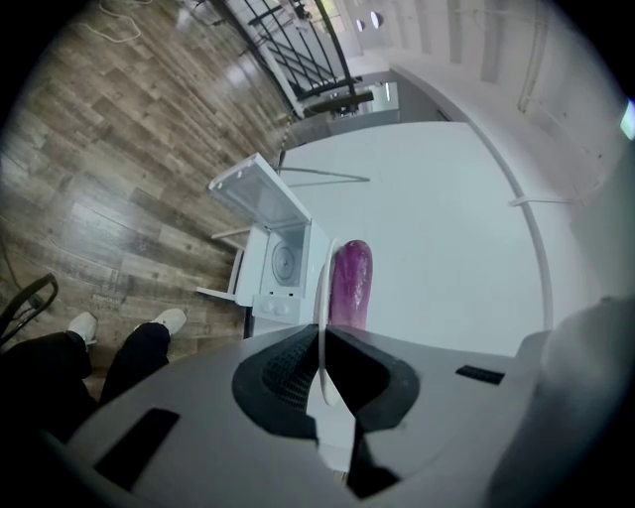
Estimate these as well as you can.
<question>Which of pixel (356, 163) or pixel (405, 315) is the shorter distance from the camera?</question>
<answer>Pixel (405, 315) is nearer.</answer>
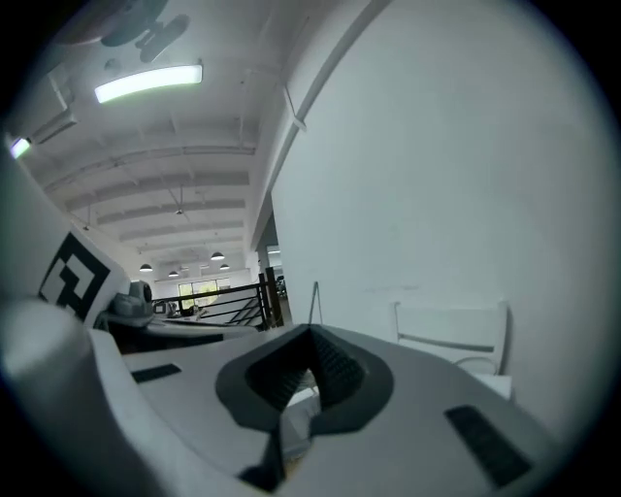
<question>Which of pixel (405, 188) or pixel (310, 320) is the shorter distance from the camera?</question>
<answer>Pixel (405, 188) is nearer.</answer>
